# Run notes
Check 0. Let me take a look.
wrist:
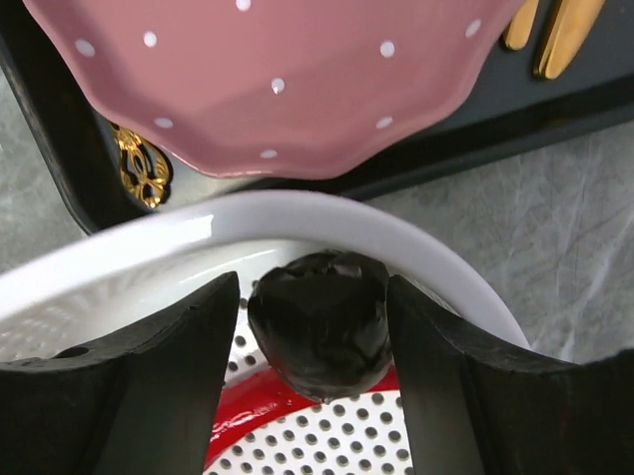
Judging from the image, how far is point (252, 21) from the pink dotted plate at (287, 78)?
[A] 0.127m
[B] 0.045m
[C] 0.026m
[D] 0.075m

C

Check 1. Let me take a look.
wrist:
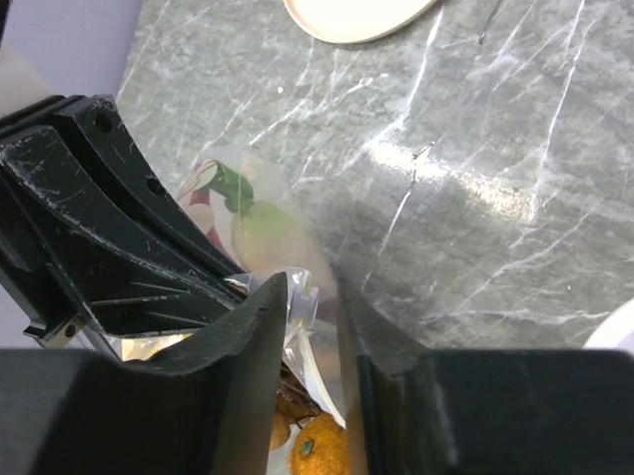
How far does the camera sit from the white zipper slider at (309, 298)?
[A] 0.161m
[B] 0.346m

A

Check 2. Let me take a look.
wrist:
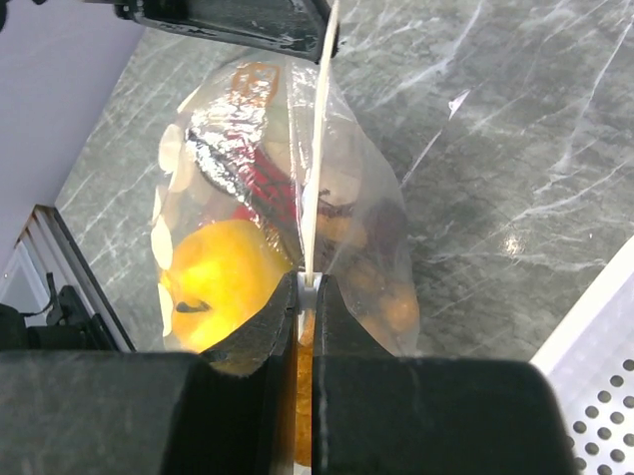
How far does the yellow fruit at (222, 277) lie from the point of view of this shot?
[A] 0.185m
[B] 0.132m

A

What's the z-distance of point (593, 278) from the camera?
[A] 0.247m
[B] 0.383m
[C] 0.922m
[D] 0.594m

A

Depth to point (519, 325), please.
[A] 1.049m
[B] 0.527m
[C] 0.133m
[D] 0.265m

D

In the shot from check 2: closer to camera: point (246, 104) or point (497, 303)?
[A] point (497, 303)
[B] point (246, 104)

B

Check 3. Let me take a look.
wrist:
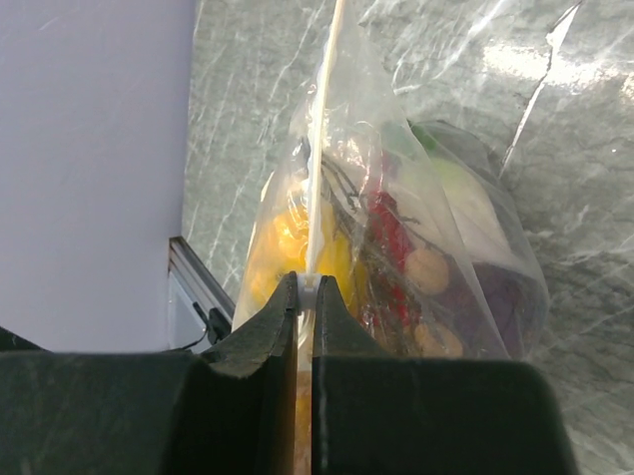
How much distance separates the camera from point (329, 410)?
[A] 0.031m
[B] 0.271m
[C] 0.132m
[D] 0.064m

A

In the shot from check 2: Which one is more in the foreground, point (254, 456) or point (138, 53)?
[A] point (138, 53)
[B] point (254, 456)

B

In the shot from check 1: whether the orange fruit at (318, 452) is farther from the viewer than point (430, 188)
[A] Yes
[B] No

B

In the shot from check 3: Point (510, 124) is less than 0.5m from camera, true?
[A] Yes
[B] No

A

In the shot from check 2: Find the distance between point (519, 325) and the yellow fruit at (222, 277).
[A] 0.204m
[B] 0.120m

A

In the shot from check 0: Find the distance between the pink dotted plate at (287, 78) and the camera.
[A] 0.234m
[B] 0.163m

B

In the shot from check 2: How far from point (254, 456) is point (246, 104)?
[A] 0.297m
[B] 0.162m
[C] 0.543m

B

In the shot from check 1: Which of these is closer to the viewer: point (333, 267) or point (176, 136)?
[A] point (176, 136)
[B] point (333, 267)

B

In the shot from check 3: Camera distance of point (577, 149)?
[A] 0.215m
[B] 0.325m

A

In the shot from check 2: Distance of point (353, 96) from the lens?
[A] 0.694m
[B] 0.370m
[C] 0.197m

B

